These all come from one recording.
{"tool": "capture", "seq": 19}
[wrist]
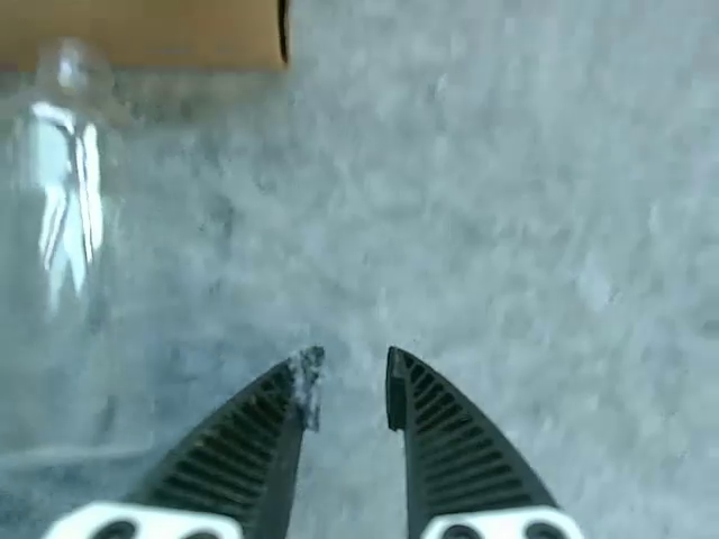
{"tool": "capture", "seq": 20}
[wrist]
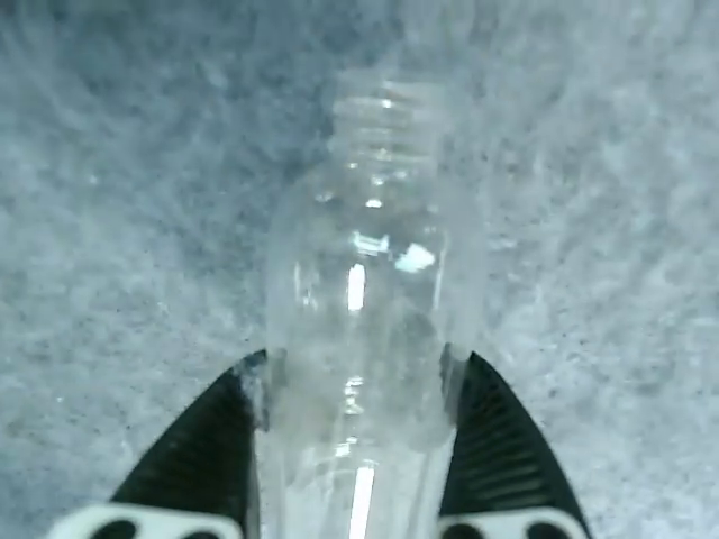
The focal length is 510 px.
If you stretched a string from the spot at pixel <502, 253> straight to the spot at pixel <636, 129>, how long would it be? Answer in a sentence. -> They're about 3.7 cm apart.
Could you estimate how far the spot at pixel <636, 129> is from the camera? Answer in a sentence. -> It's about 10.5 cm away.
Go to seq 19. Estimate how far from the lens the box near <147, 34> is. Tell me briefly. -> 15.3 cm or so.
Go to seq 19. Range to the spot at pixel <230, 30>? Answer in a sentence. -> I'd estimate 15.4 cm.
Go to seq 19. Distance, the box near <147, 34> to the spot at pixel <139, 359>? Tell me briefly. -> Just about 9.7 cm.
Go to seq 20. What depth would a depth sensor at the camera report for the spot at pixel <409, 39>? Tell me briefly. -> About 10.0 cm from the camera.
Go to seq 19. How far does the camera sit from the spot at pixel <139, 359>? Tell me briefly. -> Roughly 14.4 cm.
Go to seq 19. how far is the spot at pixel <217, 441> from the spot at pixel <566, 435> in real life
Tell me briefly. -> About 10.5 cm, straight-line.
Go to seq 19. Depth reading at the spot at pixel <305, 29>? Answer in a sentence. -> It's roughly 18.0 cm from the lens.
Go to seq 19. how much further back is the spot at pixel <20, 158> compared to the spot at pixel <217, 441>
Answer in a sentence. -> The spot at pixel <20, 158> sits 6.4 cm further back.
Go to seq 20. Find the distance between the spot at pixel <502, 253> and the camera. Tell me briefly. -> About 11.9 cm.
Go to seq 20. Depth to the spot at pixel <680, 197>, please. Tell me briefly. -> 11.1 cm or so.
